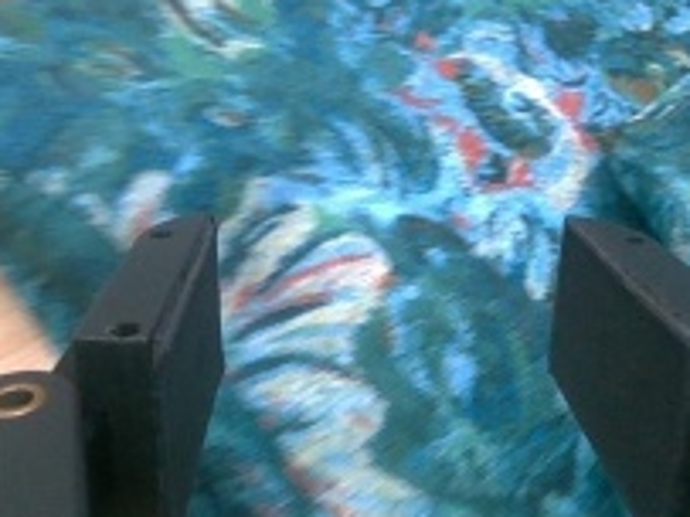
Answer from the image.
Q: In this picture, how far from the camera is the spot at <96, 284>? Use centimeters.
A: approximately 13.8 cm
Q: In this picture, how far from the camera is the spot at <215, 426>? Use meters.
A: approximately 0.135 m
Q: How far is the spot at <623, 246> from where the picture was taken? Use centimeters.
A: approximately 9.6 cm
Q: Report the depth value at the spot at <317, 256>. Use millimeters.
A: approximately 155 mm
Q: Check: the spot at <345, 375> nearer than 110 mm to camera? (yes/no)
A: no
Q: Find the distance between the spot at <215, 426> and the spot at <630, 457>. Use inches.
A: approximately 2.9 in
